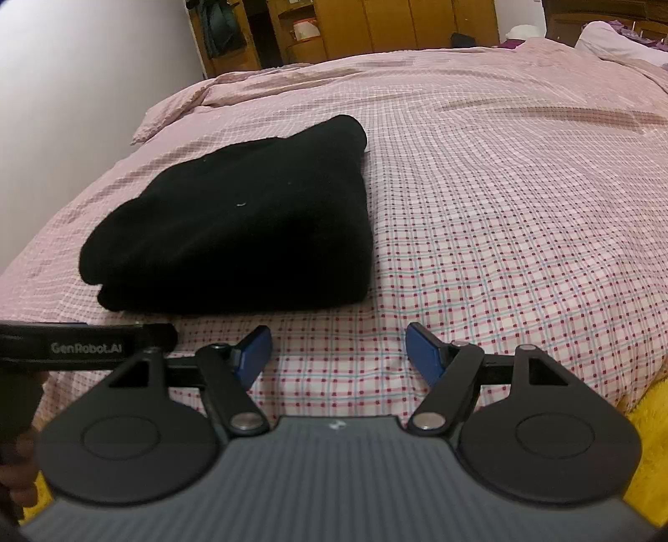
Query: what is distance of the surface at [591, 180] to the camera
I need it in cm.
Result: 19.8
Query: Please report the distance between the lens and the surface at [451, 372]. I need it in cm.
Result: 7.6
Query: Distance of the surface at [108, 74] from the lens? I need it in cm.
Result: 153.0
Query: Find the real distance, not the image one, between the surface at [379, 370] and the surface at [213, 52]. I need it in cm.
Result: 345.6
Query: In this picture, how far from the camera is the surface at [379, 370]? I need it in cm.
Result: 12.8
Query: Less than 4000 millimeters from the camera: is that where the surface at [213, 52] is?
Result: yes
